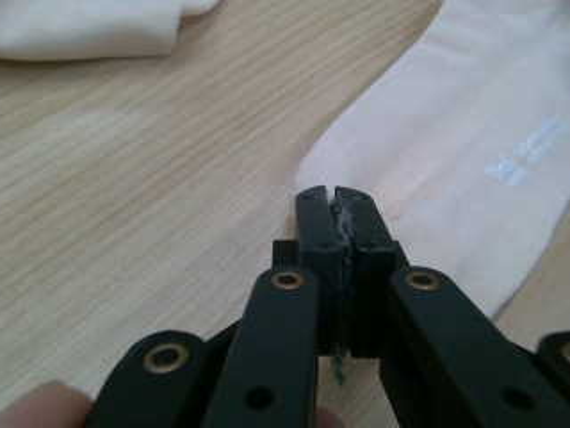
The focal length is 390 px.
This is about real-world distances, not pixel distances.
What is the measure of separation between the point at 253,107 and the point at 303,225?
0.238 feet

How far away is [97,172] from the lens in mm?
127

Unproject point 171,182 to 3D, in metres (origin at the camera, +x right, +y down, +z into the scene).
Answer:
(-0.037, -0.010, 0.127)

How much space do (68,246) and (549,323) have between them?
5.72 inches

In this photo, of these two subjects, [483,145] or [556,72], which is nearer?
[483,145]

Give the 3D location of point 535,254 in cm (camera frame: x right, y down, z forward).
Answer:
(8.1, 1.3, 12.3)

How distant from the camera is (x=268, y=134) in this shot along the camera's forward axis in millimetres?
140

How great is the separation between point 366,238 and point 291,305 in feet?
0.083

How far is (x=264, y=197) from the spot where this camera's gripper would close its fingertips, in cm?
2.7

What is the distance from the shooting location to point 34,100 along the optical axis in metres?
0.140

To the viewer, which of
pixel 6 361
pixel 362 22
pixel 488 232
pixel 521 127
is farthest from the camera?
pixel 362 22

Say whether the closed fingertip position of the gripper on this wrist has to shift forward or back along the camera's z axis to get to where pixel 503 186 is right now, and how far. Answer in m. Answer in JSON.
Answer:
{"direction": "forward", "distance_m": 0.023}

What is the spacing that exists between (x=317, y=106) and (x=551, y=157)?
0.296 ft

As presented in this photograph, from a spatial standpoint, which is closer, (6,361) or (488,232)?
(6,361)

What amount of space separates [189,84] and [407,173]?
0.088 m

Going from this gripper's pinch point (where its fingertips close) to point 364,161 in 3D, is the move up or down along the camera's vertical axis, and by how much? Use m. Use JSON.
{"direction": "up", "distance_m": 0.024}

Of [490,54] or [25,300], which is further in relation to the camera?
[490,54]

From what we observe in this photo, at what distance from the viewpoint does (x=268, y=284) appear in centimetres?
7.2

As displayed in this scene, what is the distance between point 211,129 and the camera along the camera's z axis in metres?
0.139

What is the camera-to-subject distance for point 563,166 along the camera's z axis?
5.58 inches

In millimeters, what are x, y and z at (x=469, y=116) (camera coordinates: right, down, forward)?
(72, -38, 149)

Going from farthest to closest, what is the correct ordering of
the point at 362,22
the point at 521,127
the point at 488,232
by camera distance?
1. the point at 362,22
2. the point at 521,127
3. the point at 488,232

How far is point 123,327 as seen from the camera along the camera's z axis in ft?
0.345

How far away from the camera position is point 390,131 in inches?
5.58

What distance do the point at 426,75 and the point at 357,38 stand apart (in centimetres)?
3.6

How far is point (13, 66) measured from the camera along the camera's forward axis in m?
0.147

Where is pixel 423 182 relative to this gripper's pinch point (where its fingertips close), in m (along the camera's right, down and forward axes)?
(0.036, -0.017, 0.022)
